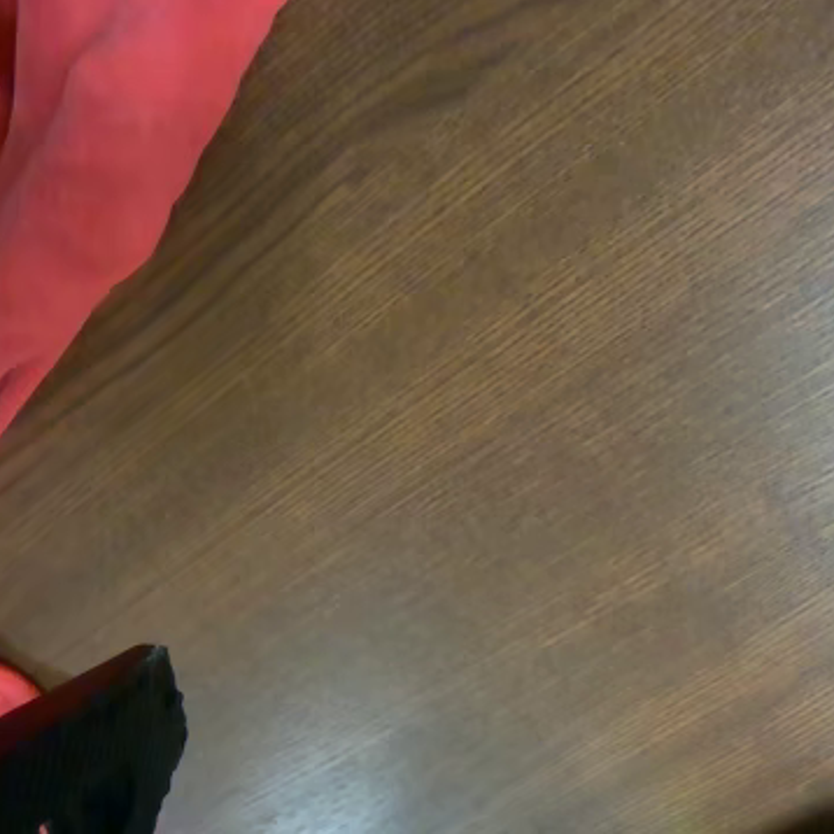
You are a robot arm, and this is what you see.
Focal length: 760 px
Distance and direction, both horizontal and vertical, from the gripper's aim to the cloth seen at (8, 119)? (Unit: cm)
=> left by 18.9 / up by 5.5
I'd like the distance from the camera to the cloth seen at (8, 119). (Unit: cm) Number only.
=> 26.8
